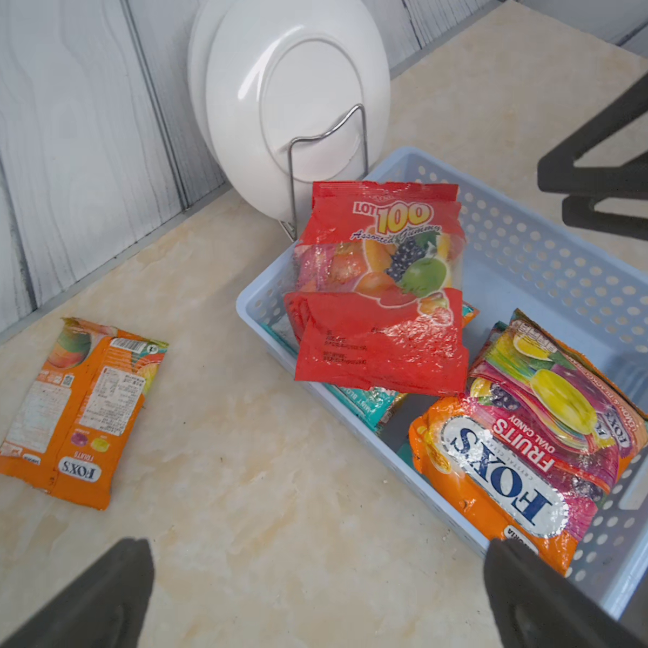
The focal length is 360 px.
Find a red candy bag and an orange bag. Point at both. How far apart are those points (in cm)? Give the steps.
Red candy bag: at (376, 300), depth ~ 26.5 cm
Orange bag: at (66, 439), depth ~ 35.2 cm
Offset across the image ~ 30.9 cm
Depth offset = 35.2 - 26.5 = 8.7 cm
Total distance = sqrt(offset across the image**2 + depth offset**2) = sqrt(30.9**2 + 8.7**2) = 32.1 cm
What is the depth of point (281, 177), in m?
0.352
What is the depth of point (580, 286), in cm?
33.9
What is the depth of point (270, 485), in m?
0.336
